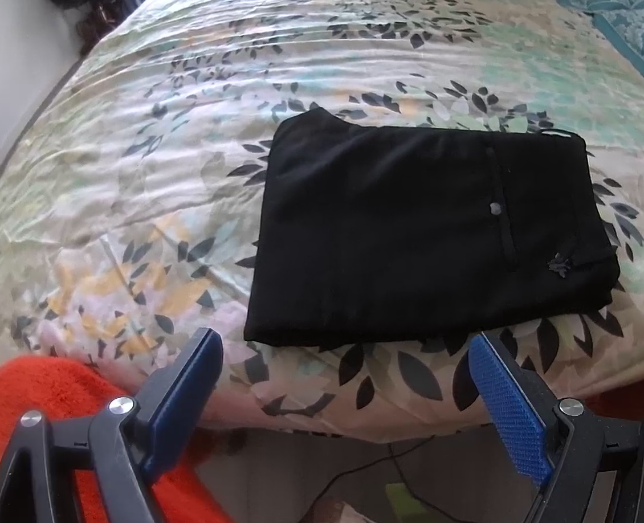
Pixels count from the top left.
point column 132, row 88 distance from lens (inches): 21.5
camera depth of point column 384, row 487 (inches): 22.7
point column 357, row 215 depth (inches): 11.3
